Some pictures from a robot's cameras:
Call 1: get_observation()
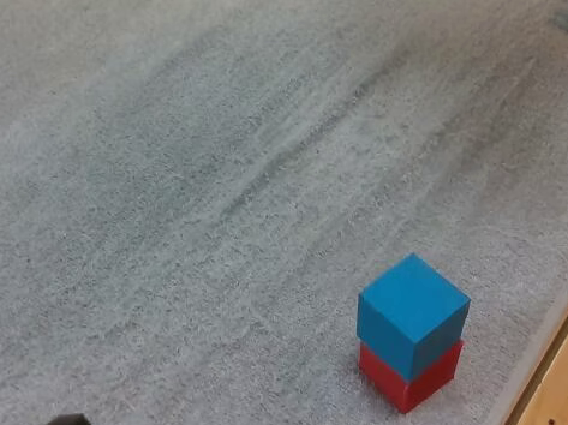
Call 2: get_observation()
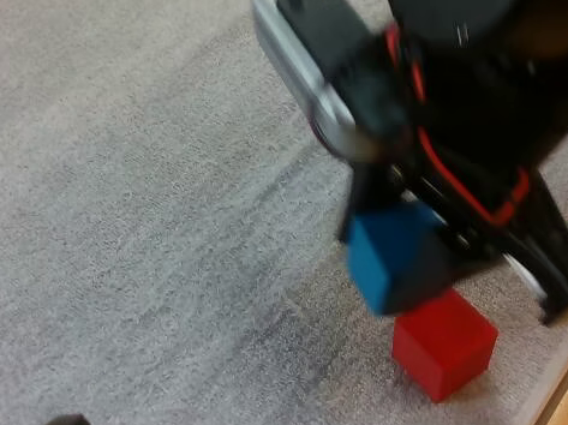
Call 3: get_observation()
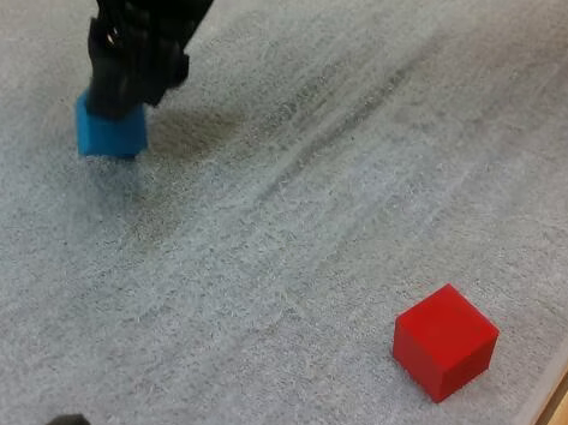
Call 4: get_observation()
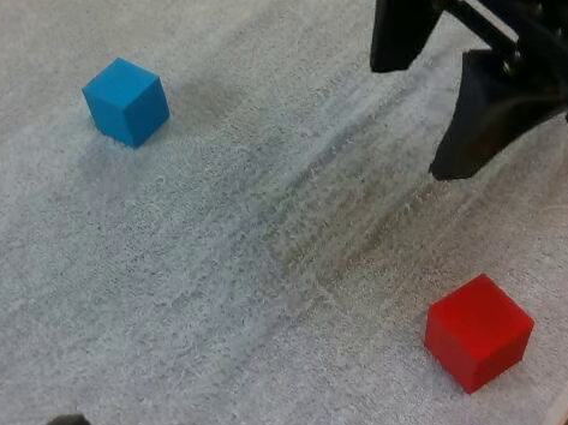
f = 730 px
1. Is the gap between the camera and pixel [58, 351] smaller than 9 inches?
no
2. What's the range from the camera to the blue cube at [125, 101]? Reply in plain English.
Its depth is about 20.1 inches.
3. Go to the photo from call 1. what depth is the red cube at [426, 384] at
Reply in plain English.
Somewhere near 15.5 inches.
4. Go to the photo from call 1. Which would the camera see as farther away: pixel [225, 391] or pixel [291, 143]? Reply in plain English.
Pixel [291, 143] lies farther out.
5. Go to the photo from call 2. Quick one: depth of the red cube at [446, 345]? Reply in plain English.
The red cube at [446, 345] sits about 15.0 inches away.
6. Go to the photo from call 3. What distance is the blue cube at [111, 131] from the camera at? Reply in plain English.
I'd say 19.7 inches.
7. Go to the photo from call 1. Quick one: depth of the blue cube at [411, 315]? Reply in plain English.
Close to 14.0 inches.
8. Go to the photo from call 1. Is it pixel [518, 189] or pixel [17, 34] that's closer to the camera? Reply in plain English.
Pixel [518, 189] is nearer the lens.
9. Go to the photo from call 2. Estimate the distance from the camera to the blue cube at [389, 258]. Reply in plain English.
Roughly 13.3 inches from the viewpoint.
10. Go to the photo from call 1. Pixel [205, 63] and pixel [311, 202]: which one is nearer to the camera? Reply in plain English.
Pixel [311, 202] is closer.
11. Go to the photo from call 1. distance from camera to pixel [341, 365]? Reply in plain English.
It's 16.8 inches away.
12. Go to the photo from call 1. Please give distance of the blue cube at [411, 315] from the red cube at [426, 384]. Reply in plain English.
Around 2.4 inches.
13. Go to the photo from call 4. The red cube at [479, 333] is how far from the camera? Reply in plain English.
Estimated at 14.8 inches.
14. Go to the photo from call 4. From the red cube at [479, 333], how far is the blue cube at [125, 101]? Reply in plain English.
Approximately 11.2 inches.
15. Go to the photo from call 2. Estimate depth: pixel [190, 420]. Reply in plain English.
It's about 16.0 inches away.
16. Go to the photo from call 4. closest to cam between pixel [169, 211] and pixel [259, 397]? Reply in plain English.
Pixel [259, 397], by the look of it.
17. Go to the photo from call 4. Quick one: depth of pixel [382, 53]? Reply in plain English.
It's 14.1 inches away.
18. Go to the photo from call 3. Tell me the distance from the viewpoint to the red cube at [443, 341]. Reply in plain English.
Somewhere near 15.0 inches.
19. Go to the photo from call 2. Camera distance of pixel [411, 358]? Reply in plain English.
Somewhere near 15.7 inches.
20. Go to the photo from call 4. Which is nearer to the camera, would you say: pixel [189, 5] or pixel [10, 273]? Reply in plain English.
It looks like pixel [10, 273] is nearer.
